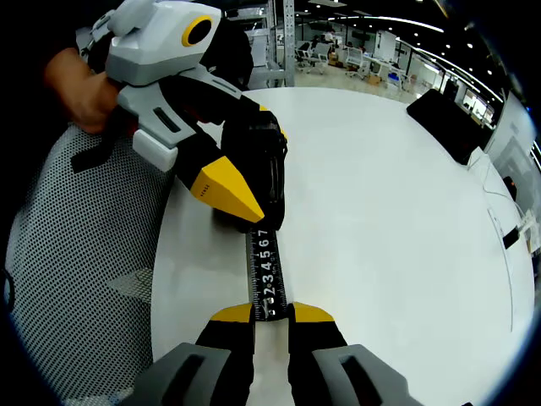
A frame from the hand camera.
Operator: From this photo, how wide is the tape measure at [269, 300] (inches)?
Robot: 0.9 in.
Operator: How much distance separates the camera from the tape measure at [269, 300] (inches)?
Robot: 4.3 in.
